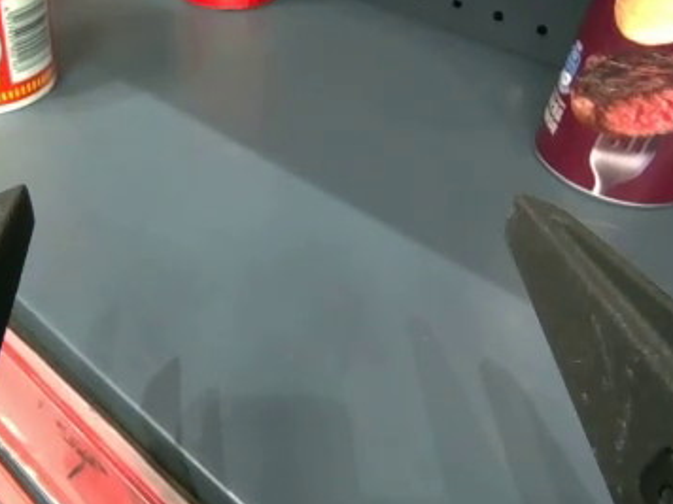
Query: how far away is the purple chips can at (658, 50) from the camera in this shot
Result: It's roughly 22.4 centimetres from the lens.
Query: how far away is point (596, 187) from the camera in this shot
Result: It's roughly 25.4 centimetres from the lens.
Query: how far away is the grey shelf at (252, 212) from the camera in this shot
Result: It's roughly 21.5 centimetres from the lens.
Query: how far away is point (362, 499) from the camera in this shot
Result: It's roughly 16.2 centimetres from the lens.
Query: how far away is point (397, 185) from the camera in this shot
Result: It's roughly 23.4 centimetres from the lens.
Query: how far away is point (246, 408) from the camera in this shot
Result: It's roughly 17.2 centimetres from the lens.
